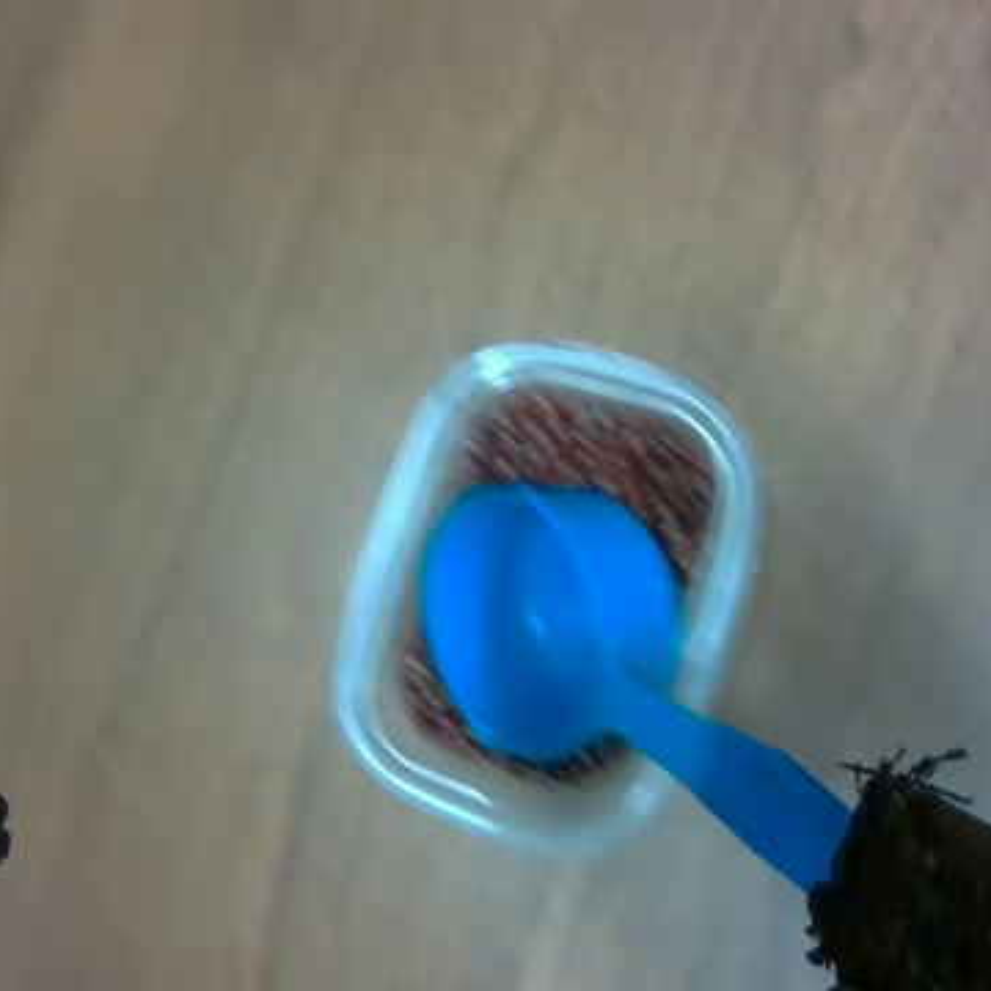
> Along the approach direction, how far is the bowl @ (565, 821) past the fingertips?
Around 14.2 cm.
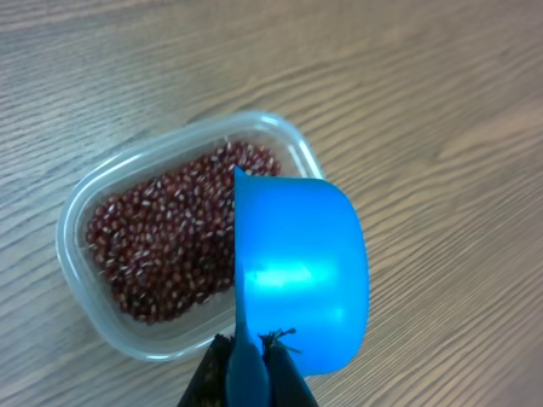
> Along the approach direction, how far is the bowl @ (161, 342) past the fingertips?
Around 9.9 cm.
